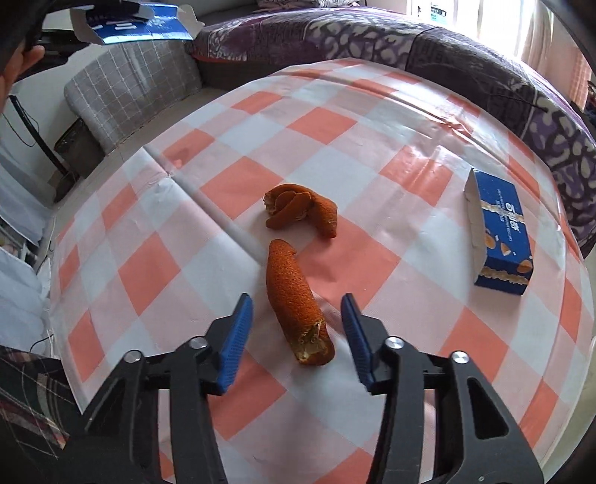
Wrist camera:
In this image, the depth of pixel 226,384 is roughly 6.6 centimeters.
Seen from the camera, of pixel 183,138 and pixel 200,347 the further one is pixel 183,138.
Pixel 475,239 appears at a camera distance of 13.6 centimeters.
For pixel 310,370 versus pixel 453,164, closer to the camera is pixel 310,370.
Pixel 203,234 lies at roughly 16.9 centimeters from the camera.
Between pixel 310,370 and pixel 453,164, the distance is 21.8 centimeters.
